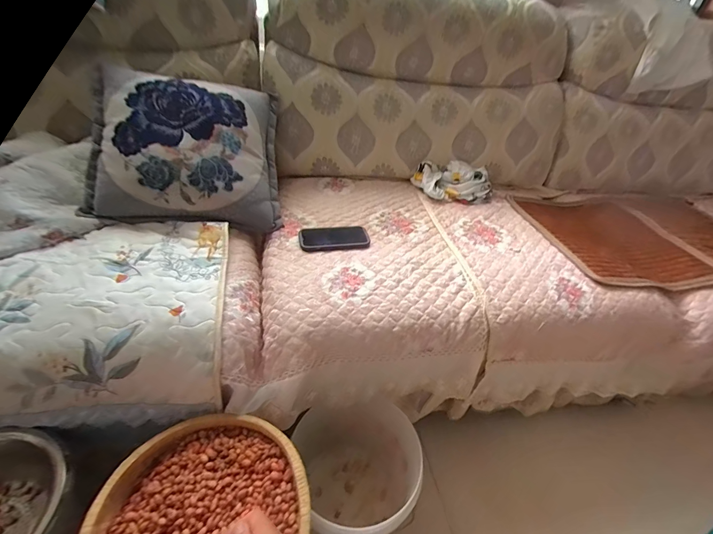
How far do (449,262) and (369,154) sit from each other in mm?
440

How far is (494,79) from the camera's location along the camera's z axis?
1012 millimetres

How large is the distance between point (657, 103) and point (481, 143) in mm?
644

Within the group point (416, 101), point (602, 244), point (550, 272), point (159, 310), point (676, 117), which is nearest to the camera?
point (159, 310)

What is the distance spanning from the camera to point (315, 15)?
2.897 feet

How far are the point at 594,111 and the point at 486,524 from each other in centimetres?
120.3

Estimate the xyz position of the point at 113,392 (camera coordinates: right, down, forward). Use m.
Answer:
(-0.389, 0.201, 0.541)

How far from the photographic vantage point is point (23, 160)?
738mm

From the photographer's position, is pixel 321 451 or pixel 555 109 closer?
pixel 321 451

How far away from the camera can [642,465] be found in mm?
966

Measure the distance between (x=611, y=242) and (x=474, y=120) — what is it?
1.657 ft

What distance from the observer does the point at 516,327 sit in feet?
2.174

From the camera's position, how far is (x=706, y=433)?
0.980 meters

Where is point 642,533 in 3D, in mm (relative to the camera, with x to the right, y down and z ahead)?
(655, 609, 773)

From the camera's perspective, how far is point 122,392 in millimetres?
544

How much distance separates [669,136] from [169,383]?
159.4 cm

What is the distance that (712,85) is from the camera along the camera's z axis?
1136 mm

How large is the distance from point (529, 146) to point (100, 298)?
3.825 ft

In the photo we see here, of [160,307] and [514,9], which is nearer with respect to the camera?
[160,307]

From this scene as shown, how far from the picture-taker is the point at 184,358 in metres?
0.545

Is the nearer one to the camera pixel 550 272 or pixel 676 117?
pixel 550 272

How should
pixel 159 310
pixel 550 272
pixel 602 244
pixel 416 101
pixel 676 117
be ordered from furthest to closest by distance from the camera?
pixel 676 117
pixel 416 101
pixel 602 244
pixel 550 272
pixel 159 310

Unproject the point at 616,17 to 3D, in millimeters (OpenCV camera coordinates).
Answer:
(794, -761, 1032)
